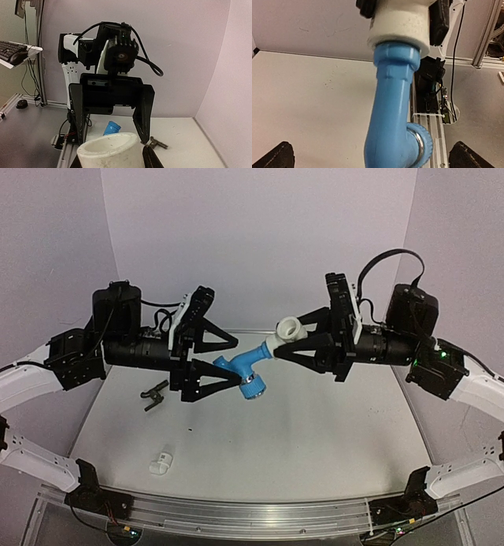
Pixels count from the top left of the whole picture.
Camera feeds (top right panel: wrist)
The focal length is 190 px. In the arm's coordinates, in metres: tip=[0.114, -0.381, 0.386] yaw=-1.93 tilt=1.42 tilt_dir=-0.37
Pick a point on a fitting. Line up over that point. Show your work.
Fitting: at (410, 3)
Spot straight below the gripper: (374, 152)
Error right in the image: about 0.017 m
Error up in the image: about 0.051 m
Image right, in the arm's axes = (cos(yaw), sin(yaw)) = (cos(-1.93), sin(-1.93)) = (-0.352, -0.936)
Image up, in the arm's axes = (-sin(yaw), cos(yaw)) = (0.936, -0.352)
Move = error right * image right + error up * image up = 0.017 * (-0.352, -0.936) + 0.051 * (0.936, -0.352) = (0.042, -0.034) m
Target = tip + move = (0.114, -0.381) + (0.042, -0.034) = (0.156, -0.415) m
Distance to move = sqrt(0.042^2 + (-0.034)^2) = 0.054 m
Already lined up (within 0.02 m)? 0.054 >= 0.02, so no
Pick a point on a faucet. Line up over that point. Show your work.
Faucet: at (393, 115)
Spot straight below the gripper: (374, 152)
Error right in the image: about 0.008 m
Error up in the image: about 0.007 m
Image right, in the arm's axes = (cos(yaw), sin(yaw)) = (cos(-1.93), sin(-1.93)) = (-0.352, -0.936)
Image up, in the arm's axes = (-sin(yaw), cos(yaw)) = (0.936, -0.352)
Move = error right * image right + error up * image up = 0.008 * (-0.352, -0.936) + 0.007 * (0.936, -0.352) = (0.004, -0.010) m
Target = tip + move = (0.114, -0.381) + (0.004, -0.010) = (0.118, -0.391) m
Distance to move = sqrt(0.004^2 + (-0.010)^2) = 0.011 m
Already lined up (within 0.02 m)? 0.011 < 0.02, so yes
